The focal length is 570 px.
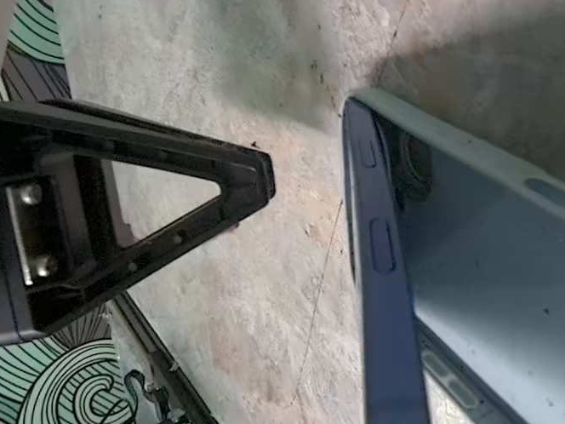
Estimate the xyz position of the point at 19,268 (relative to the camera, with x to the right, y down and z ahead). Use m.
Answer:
(-0.073, 0.015, 0.186)

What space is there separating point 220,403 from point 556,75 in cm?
37.7

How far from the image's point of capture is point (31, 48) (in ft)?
2.124

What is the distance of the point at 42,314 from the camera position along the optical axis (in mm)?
191

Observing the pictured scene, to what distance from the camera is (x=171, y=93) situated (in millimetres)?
362

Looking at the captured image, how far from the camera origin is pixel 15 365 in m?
0.756

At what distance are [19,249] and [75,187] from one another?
2.4cm

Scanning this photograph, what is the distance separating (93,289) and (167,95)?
0.198 m

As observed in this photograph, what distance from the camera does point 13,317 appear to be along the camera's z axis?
0.190 metres

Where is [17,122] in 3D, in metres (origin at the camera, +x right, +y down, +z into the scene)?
(-0.073, -0.025, 0.183)

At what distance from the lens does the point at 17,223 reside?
7.30 inches

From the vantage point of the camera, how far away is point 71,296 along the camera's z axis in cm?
19.5

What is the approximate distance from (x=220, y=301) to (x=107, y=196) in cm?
17.6

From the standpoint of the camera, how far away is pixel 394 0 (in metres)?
0.165

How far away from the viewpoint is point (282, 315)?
0.300 m

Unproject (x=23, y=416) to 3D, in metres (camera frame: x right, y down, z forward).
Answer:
(-0.297, 0.228, 0.781)
